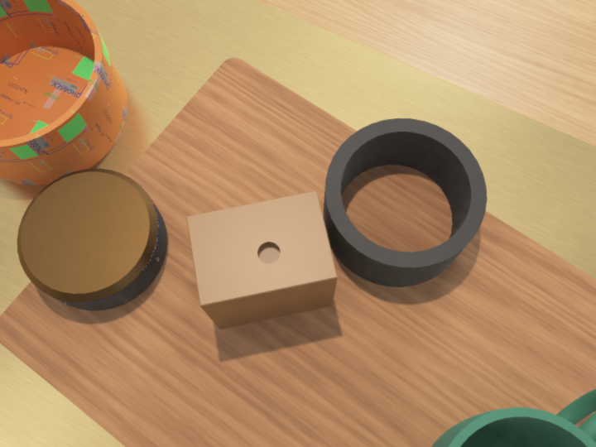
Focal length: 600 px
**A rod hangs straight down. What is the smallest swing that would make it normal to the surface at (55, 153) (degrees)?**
89

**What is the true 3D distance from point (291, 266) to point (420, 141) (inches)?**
4.9

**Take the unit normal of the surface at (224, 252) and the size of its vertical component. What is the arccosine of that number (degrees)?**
0

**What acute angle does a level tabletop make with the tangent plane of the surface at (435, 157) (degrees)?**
90

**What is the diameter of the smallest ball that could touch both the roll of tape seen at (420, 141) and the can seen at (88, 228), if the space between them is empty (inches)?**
4.0

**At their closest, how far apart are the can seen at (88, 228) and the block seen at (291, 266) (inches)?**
1.0

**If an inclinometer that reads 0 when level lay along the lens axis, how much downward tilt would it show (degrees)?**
71

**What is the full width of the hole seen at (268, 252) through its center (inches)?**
0.5

